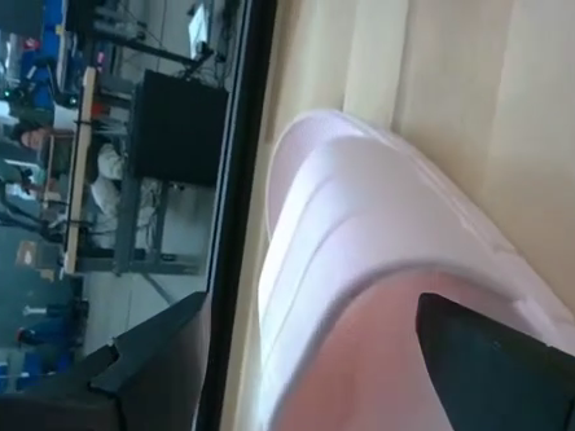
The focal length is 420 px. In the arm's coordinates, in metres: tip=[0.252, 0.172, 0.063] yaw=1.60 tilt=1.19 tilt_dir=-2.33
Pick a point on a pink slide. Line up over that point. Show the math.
Pink slide: at (383, 238)
Going straight down, the gripper lands at: (315, 310)
Gap right in the image ≈ 0.018 m
Gap up in the image ≈ 0.015 m
Image right, in the arm's axes = (cos(yaw), sin(yaw)) = (cos(1.60), sin(1.60)) = (-0.029, 1.000)
Image up, in the arm's axes = (-sin(yaw), cos(yaw)) = (-1.000, -0.029)
Move = gap right * image right + gap up * image up = 0.018 * (-0.029, 1.000) + 0.015 * (-1.000, -0.029) = (-0.016, 0.018) m
Target = tip + move = (0.252, 0.172) + (-0.016, 0.018) = (0.236, 0.190) m
Distance to move = sqrt((-0.016)^2 + 0.018^2) = 0.024 m
Lined up before moving (within 0.02 m)? 0.024 >= 0.02, so no
